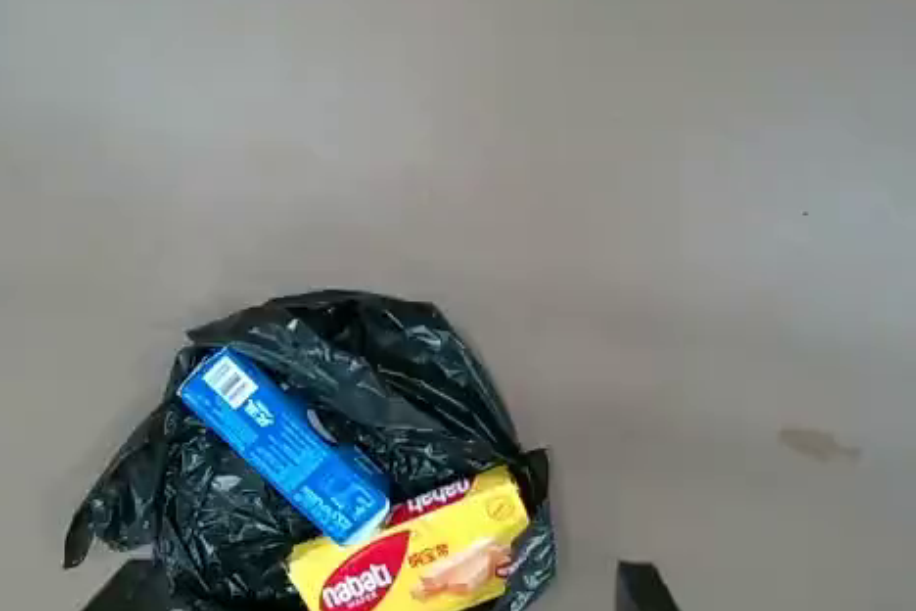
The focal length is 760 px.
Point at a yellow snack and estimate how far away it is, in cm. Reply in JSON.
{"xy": [439, 561], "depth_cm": 62.3}
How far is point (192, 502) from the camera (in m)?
0.640
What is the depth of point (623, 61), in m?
0.582
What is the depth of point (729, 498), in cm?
64.5
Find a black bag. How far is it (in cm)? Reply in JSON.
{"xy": [386, 375], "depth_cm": 59.5}
